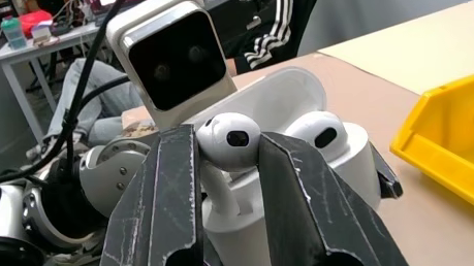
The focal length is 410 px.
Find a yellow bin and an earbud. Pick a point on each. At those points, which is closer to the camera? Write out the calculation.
Yellow bin: at (447, 138), depth ≈ 38.3 cm
Earbud: at (227, 138), depth ≈ 9.8 cm
Depths: 9.8 < 38.3
Answer: earbud
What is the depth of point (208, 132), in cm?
10.1
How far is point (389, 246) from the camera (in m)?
0.062
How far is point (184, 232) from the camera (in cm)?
6.1
